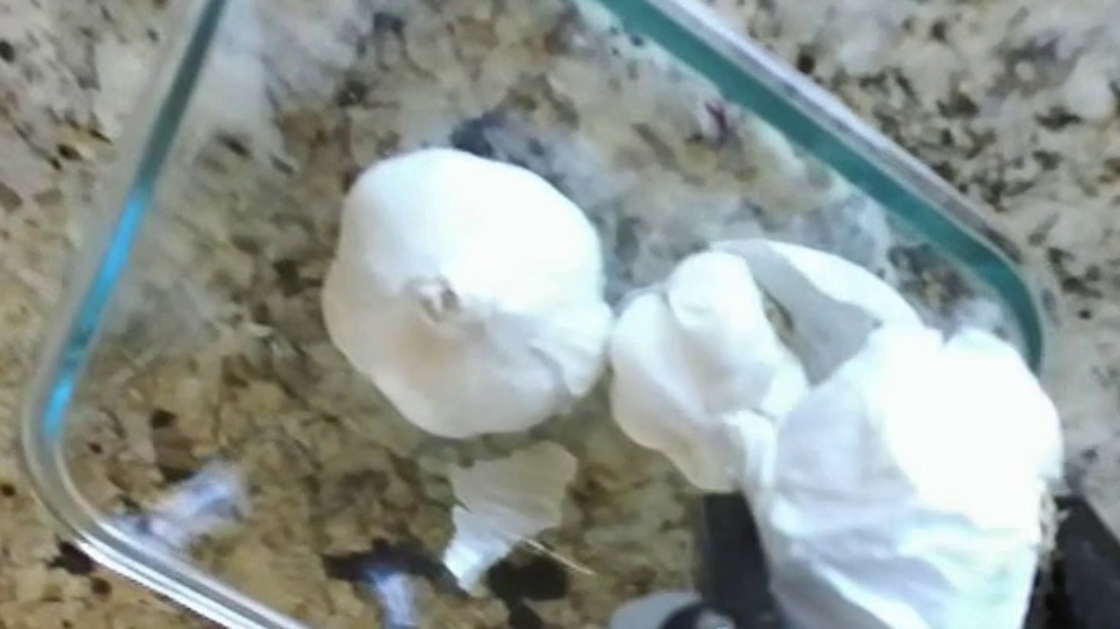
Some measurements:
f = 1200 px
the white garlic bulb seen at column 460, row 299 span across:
5.7 centimeters
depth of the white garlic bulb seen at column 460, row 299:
22.9 centimeters
